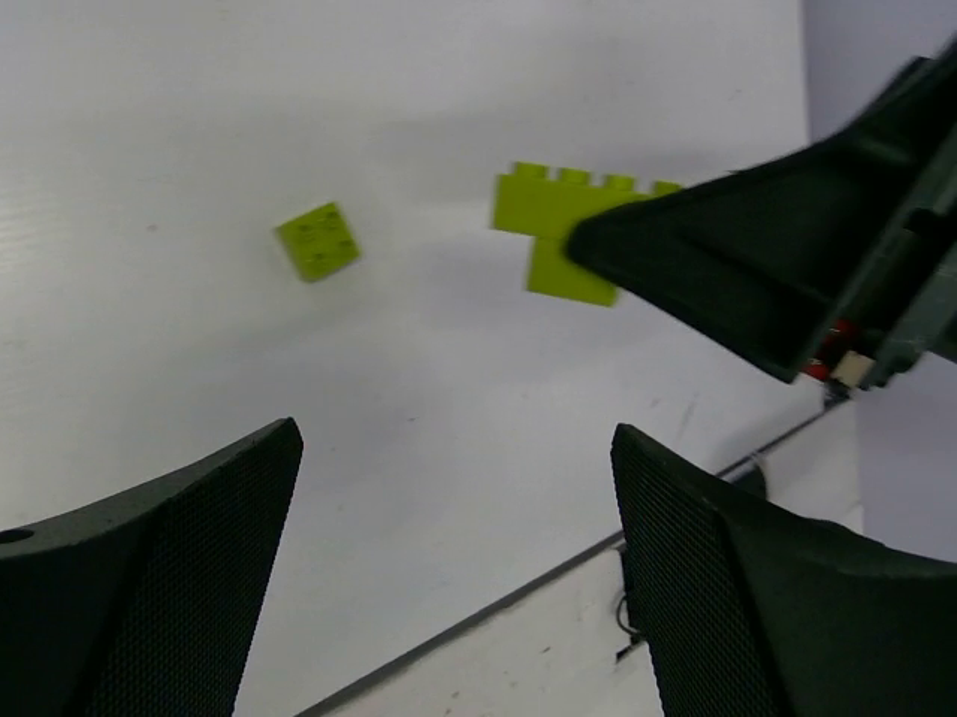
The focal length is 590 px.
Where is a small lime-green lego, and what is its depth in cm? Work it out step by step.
Location: (320, 245)
Opposite edges: (305, 214), (334, 272)
Size in the image = √((334 − 305)² + (272 − 214)²) = 65 px
Real size ≈ 3.2 cm
Depth = focal length × real size / size in the image = 590 × 3.2 / 65 = 29.0 cm
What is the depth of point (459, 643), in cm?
38.9
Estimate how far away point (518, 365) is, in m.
0.402
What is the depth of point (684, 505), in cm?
9.7
